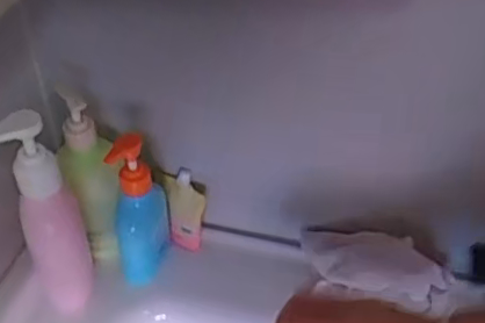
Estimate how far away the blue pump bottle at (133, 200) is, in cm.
65.3
